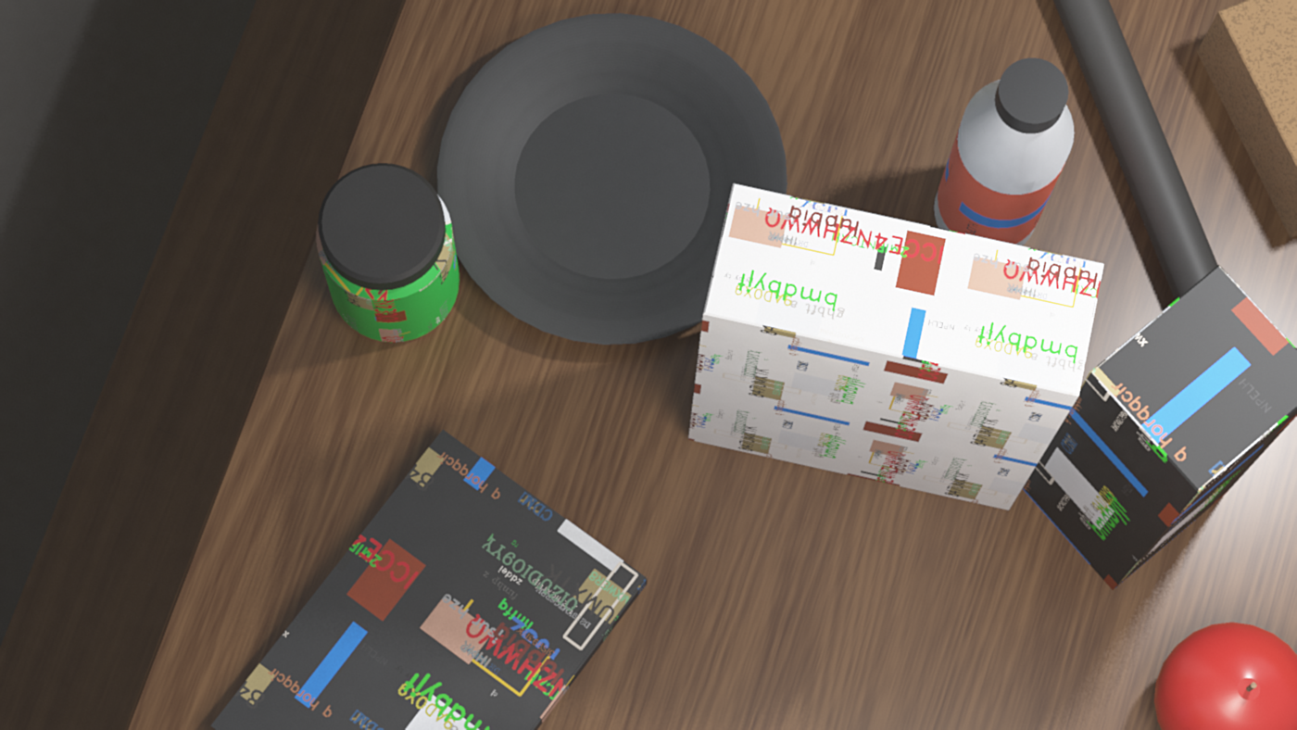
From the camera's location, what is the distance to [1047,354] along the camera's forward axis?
3.845ft

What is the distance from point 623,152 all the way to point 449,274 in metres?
0.120

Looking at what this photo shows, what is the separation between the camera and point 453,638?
4.378 feet

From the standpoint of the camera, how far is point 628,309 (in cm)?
138.0

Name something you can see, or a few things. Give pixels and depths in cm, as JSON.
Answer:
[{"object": "bottle", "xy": [1007, 155], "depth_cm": 128.1}]

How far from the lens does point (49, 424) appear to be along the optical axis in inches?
75.34

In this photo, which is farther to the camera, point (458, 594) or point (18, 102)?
point (18, 102)

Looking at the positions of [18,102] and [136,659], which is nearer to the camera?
[18,102]

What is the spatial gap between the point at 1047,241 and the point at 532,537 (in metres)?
0.287

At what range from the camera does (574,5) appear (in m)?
1.433

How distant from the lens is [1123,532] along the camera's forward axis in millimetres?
1284

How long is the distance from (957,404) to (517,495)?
0.774 feet

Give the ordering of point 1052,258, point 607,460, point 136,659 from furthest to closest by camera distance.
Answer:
point 136,659
point 607,460
point 1052,258

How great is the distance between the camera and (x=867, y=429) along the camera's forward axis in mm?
1287

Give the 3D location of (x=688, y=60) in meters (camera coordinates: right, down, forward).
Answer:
(0.019, -0.146, 1.411)

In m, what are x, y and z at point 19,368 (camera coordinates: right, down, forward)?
(-0.387, 0.002, 1.805)

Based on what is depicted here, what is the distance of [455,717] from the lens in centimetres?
132.5

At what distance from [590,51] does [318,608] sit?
0.299m
